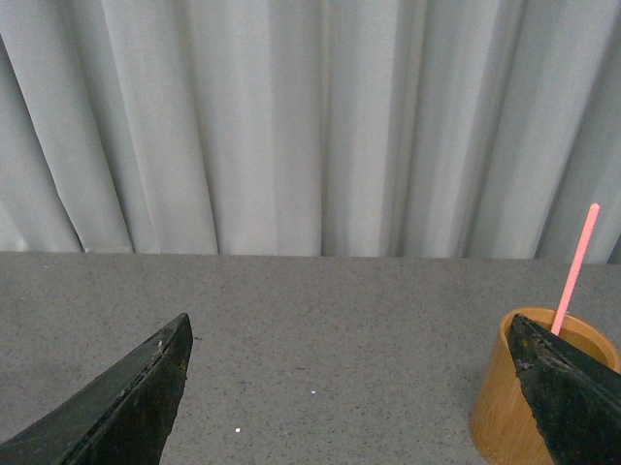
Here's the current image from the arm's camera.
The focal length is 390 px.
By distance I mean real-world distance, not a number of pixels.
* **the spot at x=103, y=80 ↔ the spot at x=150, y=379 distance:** 0.566 m.
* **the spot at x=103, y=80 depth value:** 0.524 m.
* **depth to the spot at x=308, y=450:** 0.356 m.
